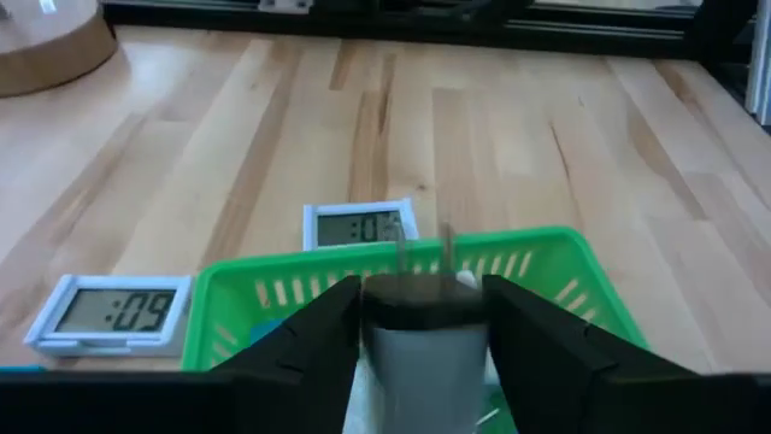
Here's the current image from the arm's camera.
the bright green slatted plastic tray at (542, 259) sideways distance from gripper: right by 5.6 centimeters
